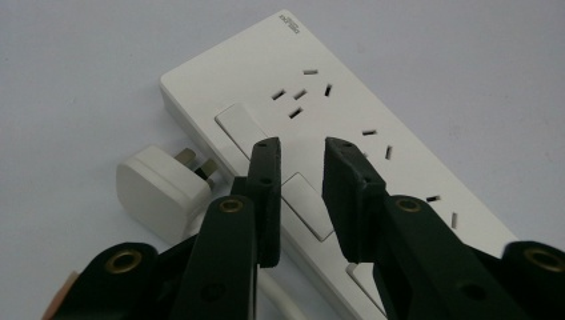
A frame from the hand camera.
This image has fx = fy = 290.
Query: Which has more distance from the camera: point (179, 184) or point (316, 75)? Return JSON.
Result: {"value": "point (316, 75)"}
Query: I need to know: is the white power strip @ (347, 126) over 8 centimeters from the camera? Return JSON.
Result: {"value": true}
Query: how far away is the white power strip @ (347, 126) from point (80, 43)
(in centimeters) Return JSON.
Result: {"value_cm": 15.5}
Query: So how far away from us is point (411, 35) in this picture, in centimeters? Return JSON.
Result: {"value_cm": 20.7}
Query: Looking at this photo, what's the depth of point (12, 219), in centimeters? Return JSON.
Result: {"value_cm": 12.7}
